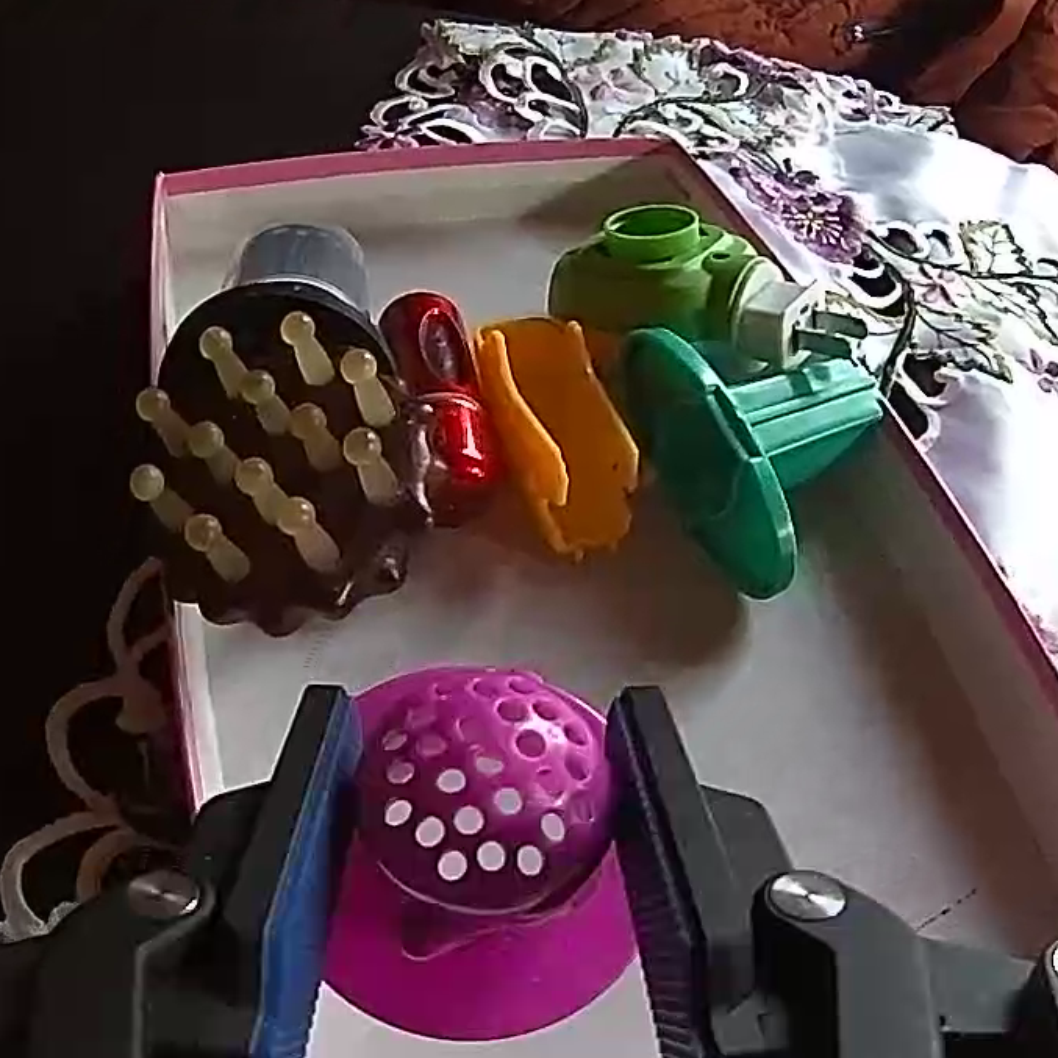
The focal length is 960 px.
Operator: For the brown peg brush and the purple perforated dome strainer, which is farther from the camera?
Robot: The brown peg brush
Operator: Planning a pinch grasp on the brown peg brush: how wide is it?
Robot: 5.8 centimeters
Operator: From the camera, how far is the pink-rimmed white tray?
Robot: 22.0 centimeters
